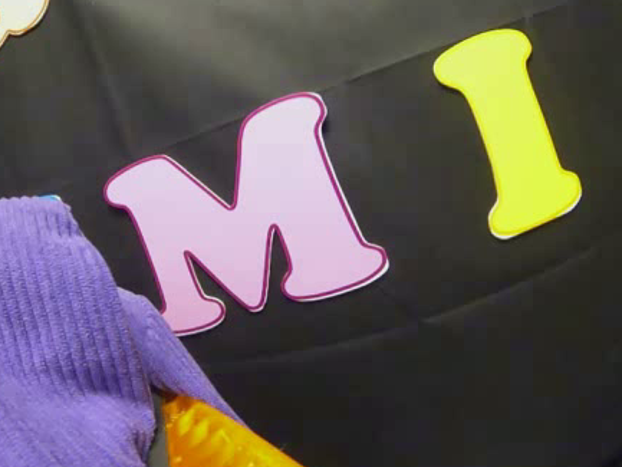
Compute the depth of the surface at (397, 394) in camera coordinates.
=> 62.3 centimeters
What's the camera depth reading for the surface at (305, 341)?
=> 62.9 centimeters
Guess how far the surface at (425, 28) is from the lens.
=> 56.9 centimeters
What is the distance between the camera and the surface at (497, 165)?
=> 57.4 centimeters
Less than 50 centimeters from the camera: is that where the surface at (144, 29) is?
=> no
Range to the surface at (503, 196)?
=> 57.6 centimeters
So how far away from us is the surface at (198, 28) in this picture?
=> 59.3 centimeters
